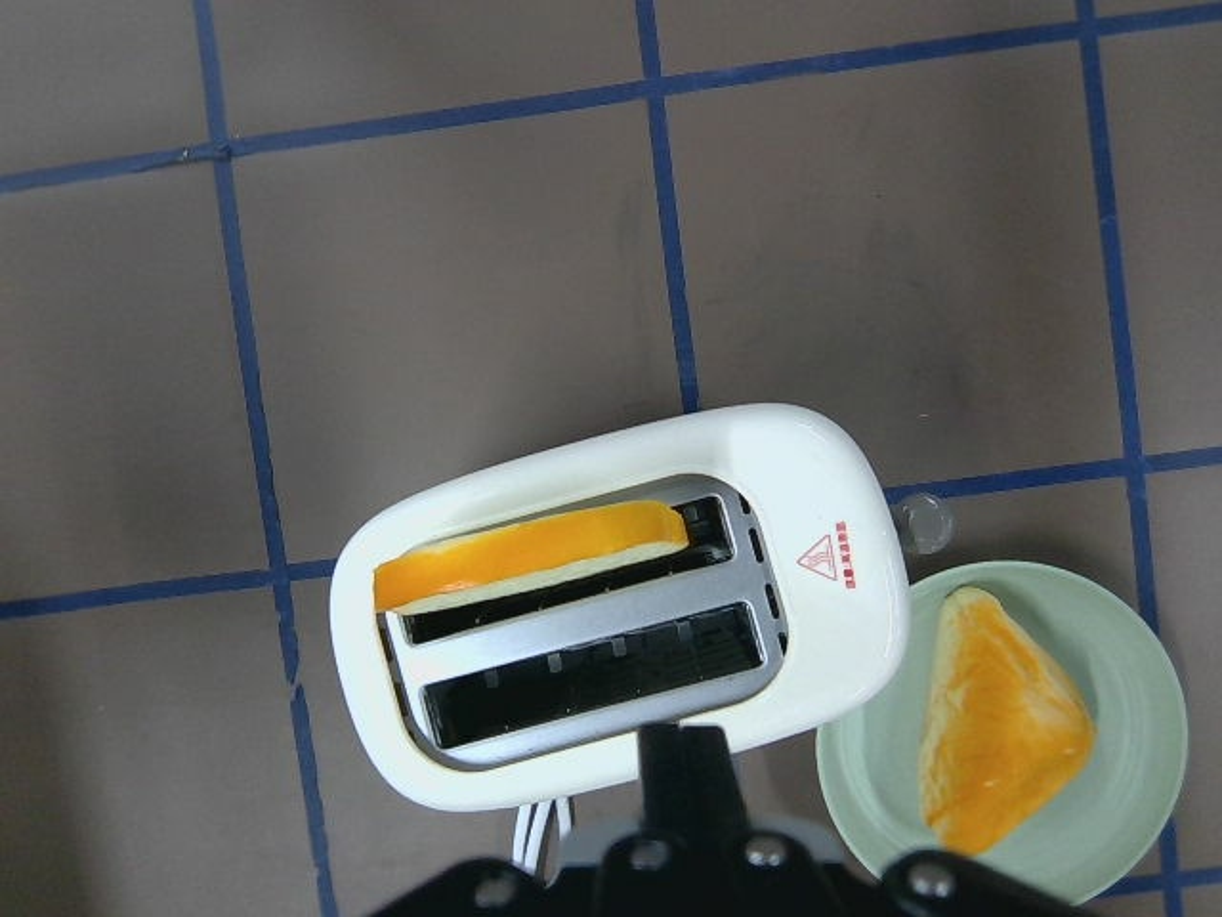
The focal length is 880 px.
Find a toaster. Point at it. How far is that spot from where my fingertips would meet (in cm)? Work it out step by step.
Where the fingertips would meet: pixel (682, 784), depth ≈ 16.0 cm
Toaster: pixel (506, 702), depth ≈ 36.2 cm
Ahead = object depth - fingertip depth = 36.2 - 16.0 = 20.2 cm
Right of the fingertips ≈ -5.8 cm
Down from the fingertips ≈ 4.2 cm
Distance = √(ahead² + right² + down²) = √(20.2² + (-5.8)² + 4.2²) = 21.4 cm
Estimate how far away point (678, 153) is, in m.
0.485
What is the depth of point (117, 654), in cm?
50.6
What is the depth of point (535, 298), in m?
0.490
